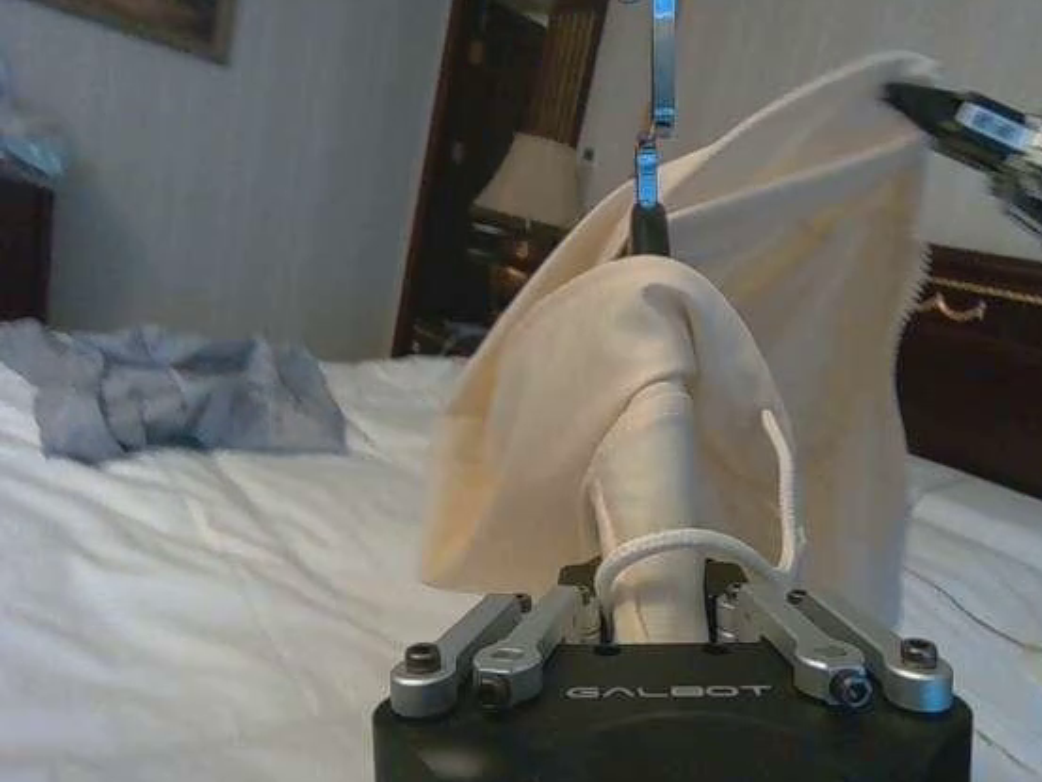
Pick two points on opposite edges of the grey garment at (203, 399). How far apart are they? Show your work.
Physical size ≈ 46.2 cm
Opposite edges: (35, 391), (338, 406)
Size in pixels = √((338 − 35)² + (406 − 391)²) = 303 px
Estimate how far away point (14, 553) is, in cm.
66.4
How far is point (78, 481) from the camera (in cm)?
84.3
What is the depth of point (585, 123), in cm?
290.5
